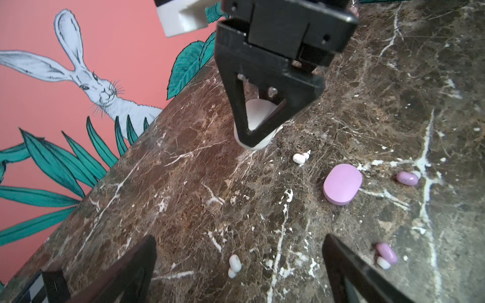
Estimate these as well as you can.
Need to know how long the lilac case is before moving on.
2.4 inches

